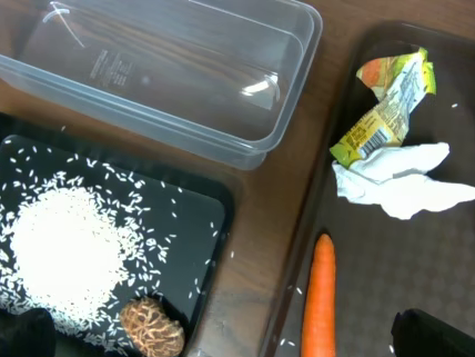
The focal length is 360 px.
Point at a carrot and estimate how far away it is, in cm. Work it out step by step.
Location: (319, 317)
Opposite edges: (304, 316), (334, 316)
Size in the image = 334 - 304 = 30 px
Real size: about 2.6 cm
Depth = focal length * real size / size in the image = 360 * 2.6 / 30 = 31.2 cm
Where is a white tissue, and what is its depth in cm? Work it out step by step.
Location: (385, 181)
Opposite edges: (403, 147), (418, 210)
Size in the image = sqrt((418 - 403)^2 + (210 - 147)^2) = 65 px
Real size: about 5.8 cm
Depth = focal length * real size / size in the image = 360 * 5.8 / 65 = 32.1 cm
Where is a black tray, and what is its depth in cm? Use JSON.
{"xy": [430, 263], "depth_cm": 33.8}
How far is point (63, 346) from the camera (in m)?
0.329
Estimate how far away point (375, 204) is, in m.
0.350
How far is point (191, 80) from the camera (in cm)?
38.1
